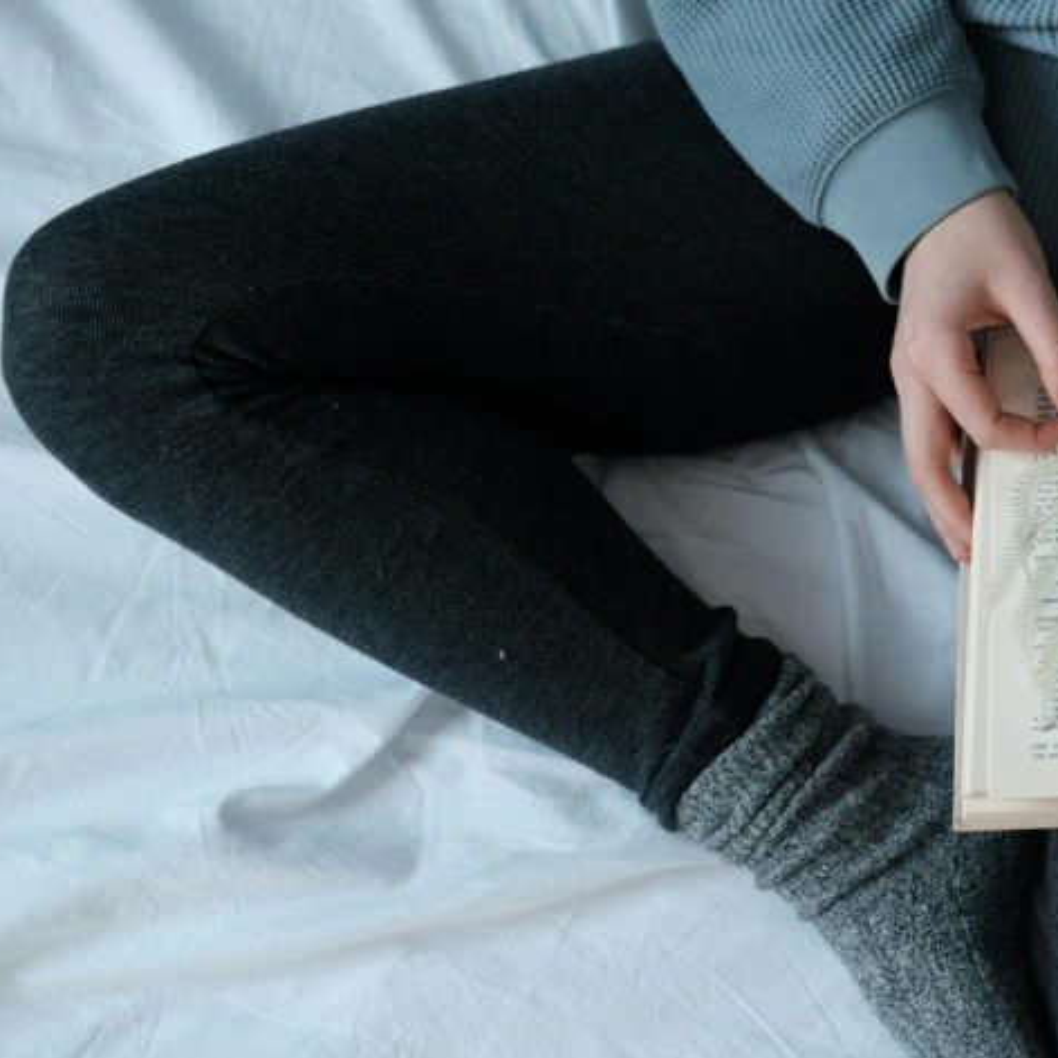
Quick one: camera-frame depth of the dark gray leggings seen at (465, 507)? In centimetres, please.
Around 95.2 cm.
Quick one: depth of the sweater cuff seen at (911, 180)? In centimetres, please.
Around 92.2 cm.
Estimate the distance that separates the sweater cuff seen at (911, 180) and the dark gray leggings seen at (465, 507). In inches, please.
They're about 9.0 in apart.
